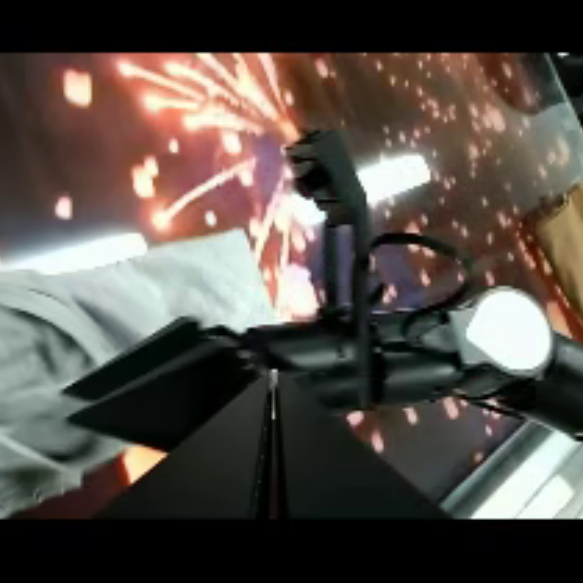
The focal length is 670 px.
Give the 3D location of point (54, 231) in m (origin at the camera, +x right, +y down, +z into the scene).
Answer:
(-0.174, -0.044, 0.486)

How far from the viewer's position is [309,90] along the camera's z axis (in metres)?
0.708

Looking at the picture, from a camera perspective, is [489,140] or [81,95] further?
[489,140]

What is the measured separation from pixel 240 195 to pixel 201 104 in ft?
0.298

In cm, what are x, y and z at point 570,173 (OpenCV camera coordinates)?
(42.9, -18.2, 104.1)

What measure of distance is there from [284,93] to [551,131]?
0.539 meters

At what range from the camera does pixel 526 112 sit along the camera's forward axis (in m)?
1.002

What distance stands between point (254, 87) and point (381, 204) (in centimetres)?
18.9

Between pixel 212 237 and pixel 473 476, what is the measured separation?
0.400 meters

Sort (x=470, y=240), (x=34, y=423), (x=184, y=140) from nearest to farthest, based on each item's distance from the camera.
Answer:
(x=34, y=423), (x=184, y=140), (x=470, y=240)

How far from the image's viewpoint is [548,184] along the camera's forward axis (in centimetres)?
98.9

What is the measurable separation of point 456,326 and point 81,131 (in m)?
0.331

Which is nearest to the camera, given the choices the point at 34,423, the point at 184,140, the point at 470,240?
the point at 34,423

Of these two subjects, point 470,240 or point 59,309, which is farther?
point 470,240

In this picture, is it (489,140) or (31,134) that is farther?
(489,140)

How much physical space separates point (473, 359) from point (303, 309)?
258 millimetres

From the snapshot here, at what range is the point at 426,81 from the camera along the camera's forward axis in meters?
0.853

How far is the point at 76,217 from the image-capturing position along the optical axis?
500 mm

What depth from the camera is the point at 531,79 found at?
40.94 inches

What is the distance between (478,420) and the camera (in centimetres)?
76.7

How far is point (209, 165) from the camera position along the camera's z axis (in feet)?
1.951

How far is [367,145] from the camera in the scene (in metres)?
0.747

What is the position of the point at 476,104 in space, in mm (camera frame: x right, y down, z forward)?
(252, -256, 920)
